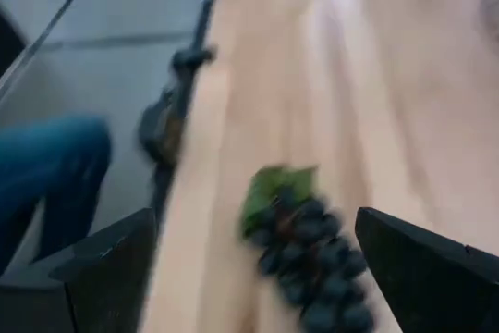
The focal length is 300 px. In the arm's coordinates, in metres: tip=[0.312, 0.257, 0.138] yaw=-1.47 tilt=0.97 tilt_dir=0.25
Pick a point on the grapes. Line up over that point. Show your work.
Grapes: pixel (309, 250)
Where the gripper would land: (276, 288)
Error right in the picture ≈ 0.025 m
Error up in the picture ≈ 0.023 m
Picture right, in the arm's axes = (cos(yaw), sin(yaw)) = (cos(-1.47), sin(-1.47)) = (0.101, -0.995)
Picture up, in the arm's axes = (-sin(yaw), cos(yaw)) = (0.995, 0.101)
Move = error right × picture right + error up × picture up = 0.025 × (0.101, -0.995) + 0.023 × (0.995, 0.101) = (0.025, -0.023) m
Goal = tip + move = (0.312, 0.257) + (0.025, -0.023) = (0.337, 0.234) m
Length of the move = √(0.025² + (-0.023)²) = 0.034 m
Lined up before the move (within 0.02 m)? 0.034 ≥ 0.02, so no
